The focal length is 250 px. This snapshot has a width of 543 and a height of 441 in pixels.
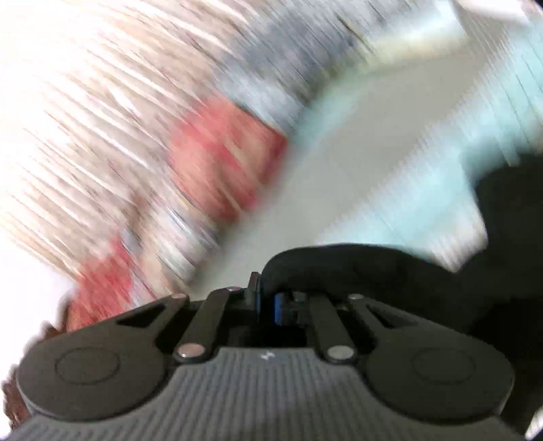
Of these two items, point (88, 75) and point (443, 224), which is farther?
point (88, 75)

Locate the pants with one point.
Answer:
(339, 268)

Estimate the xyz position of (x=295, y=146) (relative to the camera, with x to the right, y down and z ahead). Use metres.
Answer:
(0.061, -0.155, 0.518)

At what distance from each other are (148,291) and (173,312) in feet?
2.285

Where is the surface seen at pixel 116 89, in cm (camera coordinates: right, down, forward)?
(-65.1, -57.0, 85.6)

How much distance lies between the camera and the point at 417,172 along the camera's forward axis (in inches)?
11.18

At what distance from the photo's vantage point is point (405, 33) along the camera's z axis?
348 mm

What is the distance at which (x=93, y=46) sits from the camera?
71.8cm

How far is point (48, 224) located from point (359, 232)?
5.014 ft

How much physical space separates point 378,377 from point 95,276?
1.261 metres

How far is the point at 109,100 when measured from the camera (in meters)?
0.871

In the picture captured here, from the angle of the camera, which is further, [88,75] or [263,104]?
[88,75]

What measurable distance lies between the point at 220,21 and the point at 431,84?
942 millimetres

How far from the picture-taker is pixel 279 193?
1.766 ft

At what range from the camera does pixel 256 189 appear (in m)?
0.536

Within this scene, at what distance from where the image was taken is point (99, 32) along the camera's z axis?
69.1cm

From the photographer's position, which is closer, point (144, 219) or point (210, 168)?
point (210, 168)

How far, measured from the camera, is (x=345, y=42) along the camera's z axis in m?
0.422
